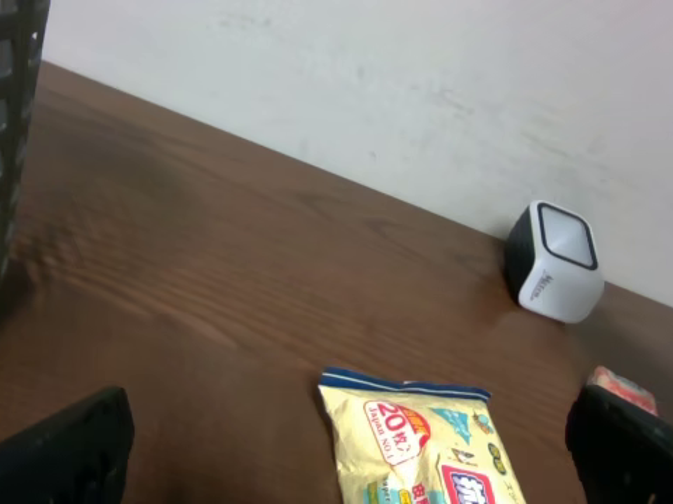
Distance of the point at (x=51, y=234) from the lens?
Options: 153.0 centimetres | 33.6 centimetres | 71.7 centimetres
33.6 centimetres
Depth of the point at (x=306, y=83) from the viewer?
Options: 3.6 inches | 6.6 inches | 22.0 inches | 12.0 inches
22.0 inches
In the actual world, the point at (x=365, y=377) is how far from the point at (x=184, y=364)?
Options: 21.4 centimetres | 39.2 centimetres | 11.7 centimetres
11.7 centimetres
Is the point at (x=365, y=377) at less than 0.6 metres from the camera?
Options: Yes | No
Yes
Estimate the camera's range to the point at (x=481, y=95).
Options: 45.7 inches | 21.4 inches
21.4 inches
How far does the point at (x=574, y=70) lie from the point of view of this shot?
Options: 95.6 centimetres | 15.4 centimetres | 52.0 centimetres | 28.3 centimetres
52.0 centimetres
